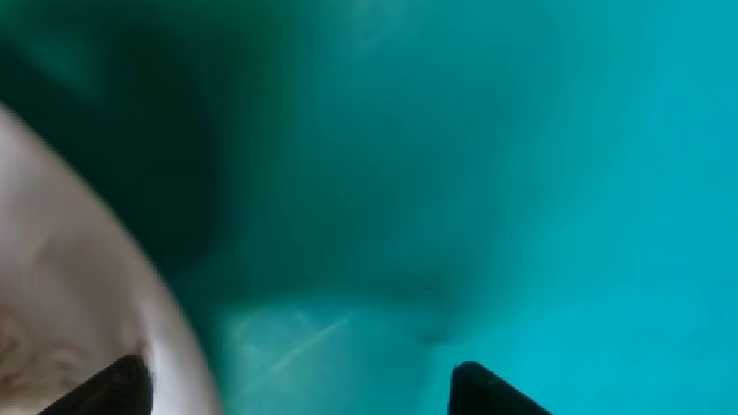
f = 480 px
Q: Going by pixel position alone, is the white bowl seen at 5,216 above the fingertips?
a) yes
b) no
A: a
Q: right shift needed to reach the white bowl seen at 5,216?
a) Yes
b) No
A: b
